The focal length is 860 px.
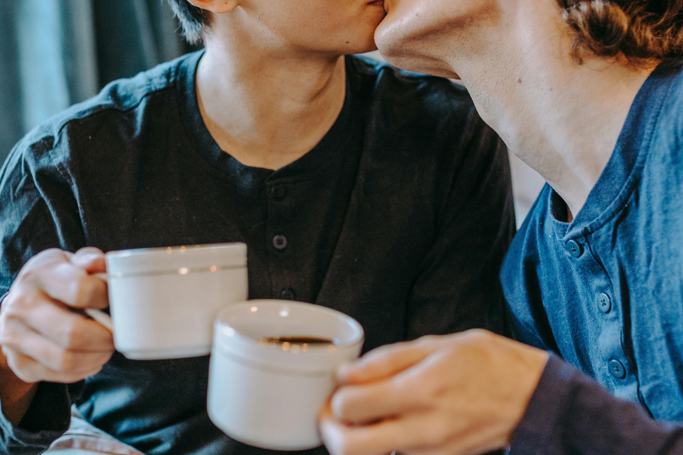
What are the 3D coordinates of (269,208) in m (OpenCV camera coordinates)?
(-0.10, -0.03, 1.23)

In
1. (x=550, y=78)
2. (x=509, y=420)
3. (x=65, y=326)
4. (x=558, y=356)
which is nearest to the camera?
(x=509, y=420)

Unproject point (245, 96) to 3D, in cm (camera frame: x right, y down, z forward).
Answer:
(-14, -19, 125)

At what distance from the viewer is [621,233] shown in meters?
0.89

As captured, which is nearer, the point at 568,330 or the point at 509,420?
the point at 509,420

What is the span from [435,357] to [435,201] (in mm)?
700

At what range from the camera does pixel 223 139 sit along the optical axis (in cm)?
127

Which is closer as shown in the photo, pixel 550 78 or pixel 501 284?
pixel 550 78

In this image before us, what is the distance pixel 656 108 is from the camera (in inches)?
33.7

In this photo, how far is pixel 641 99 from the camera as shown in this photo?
2.88 ft

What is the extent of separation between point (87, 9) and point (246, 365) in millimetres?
1626

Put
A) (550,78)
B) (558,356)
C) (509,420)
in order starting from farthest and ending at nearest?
(558,356), (550,78), (509,420)

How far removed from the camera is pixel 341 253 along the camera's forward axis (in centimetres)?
123

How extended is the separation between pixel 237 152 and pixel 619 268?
1.94ft

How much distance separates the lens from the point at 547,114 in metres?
0.97

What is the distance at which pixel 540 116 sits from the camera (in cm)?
98

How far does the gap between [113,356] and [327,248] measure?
0.34 m

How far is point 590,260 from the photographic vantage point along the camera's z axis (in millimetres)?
937

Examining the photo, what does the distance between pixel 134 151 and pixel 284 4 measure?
30 cm

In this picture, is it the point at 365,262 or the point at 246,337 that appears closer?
the point at 246,337

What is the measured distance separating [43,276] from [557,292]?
1.94ft

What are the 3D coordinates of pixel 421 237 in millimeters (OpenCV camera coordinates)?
(119, 14, 1270)

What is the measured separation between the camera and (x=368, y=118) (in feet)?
4.30
